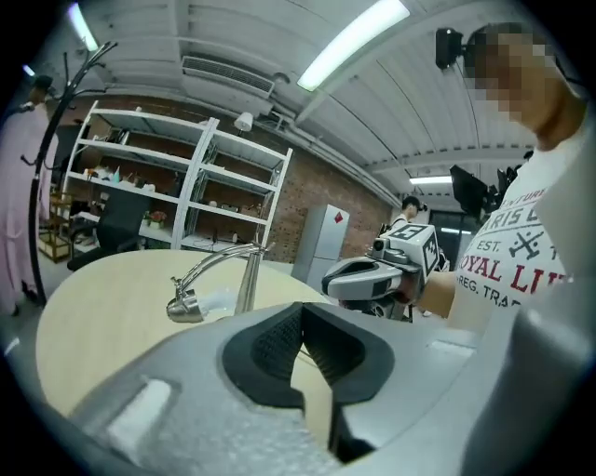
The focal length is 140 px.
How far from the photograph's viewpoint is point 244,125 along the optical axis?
134.1 centimetres

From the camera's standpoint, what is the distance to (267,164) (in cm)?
190.6

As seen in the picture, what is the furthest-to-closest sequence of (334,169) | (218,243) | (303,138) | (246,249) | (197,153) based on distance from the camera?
(334,169) → (303,138) → (218,243) → (197,153) → (246,249)

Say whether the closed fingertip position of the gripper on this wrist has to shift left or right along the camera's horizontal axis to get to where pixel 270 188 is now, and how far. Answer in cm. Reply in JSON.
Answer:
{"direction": "left", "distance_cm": 34.0}

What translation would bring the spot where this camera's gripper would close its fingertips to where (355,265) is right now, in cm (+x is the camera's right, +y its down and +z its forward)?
(7.1, -1.1, 7.8)

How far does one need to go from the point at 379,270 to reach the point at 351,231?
321.3cm

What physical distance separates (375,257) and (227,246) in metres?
1.622

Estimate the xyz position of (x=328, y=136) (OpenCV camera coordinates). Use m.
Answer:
(0.529, -1.815, 2.233)

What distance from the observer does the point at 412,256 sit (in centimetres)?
16.4

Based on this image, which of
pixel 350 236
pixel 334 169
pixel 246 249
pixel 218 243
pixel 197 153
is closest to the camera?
pixel 246 249

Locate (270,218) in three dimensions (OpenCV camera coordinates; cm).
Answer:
(-33.4, -19.0, 160.9)

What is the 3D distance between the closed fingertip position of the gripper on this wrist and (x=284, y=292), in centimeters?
54.1

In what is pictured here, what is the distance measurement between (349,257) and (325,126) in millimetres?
2802

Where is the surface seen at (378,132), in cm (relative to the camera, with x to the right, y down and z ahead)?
(123.7, -161.0, 173.3)

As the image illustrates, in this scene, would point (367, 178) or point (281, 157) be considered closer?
point (281, 157)

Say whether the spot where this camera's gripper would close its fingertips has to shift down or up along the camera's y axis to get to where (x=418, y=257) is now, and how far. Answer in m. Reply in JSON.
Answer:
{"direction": "up", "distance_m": 0.024}

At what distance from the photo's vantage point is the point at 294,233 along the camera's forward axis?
2526 millimetres

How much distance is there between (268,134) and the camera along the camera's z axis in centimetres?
201.3

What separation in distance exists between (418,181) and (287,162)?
2.393 m

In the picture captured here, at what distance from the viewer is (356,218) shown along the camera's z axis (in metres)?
3.169

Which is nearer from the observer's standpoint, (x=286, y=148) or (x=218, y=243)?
(x=218, y=243)

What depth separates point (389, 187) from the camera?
3.381 m

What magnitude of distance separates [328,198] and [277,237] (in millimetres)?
1278

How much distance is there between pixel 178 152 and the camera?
1.441 metres

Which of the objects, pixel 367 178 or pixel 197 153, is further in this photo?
pixel 367 178

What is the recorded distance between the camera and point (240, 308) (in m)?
0.241

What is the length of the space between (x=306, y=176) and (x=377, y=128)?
1.417 m
